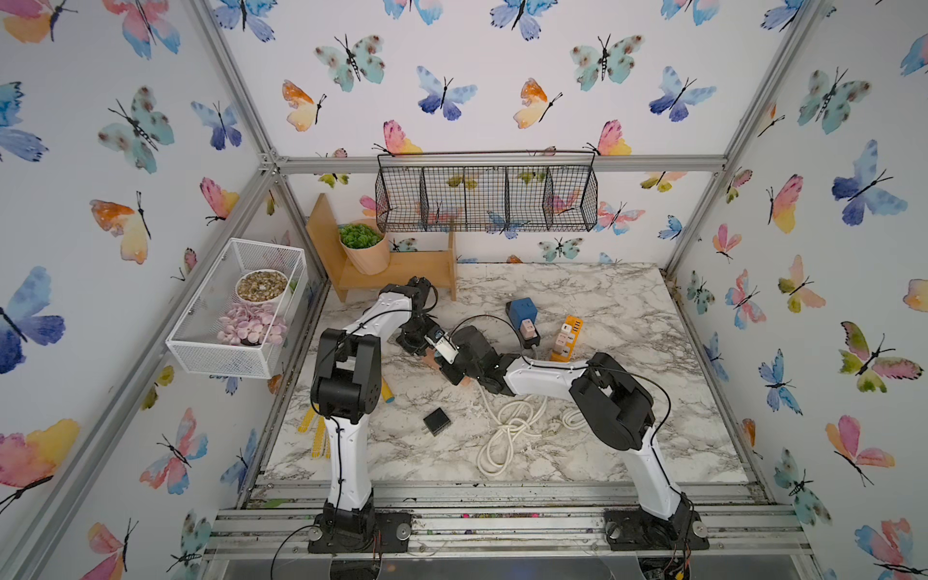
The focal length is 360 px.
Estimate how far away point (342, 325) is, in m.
1.091
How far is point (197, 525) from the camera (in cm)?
72.1
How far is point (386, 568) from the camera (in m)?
0.735
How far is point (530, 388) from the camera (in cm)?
67.9
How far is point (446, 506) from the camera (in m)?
0.807
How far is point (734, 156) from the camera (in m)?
0.923
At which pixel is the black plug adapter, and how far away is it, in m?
(436, 421), 0.880 m
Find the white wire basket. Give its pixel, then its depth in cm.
(249, 321), 63.2 cm
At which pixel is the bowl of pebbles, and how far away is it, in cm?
(263, 286), 72.5 cm
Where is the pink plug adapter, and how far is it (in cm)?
(528, 330), 99.4 cm
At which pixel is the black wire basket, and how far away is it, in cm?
(558, 191), 100.1 cm
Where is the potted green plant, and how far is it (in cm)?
(365, 243), 103.4 cm
